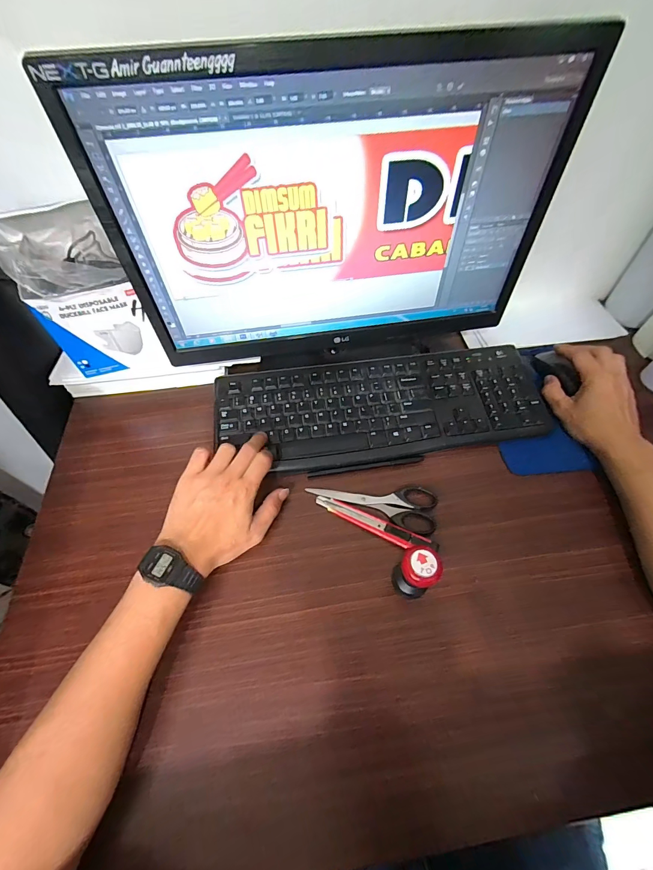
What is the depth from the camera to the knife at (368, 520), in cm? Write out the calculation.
Opposite edges: (316, 496), (435, 550)
Actual span across the line of sight: about 14.7 cm
Span in pixels = sqrt((435 - 316)^2 + (550 - 496)^2) = 131 px
Focal length: about 350 px
Distance = focal length * actual span / span in pixels = 350 * 14.7 / 131 = 39.3 cm
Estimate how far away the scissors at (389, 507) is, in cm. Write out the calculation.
Opposite edges: (306, 488), (433, 533)
Actual span across the line of sight: about 16.0 cm
Span in pixels = sqrt((433 - 306)^2 + (533 - 488)^2) = 135 px
Distance = focal length * actual span / span in pixels = 350 * 16.0 / 135 = 41.5 cm
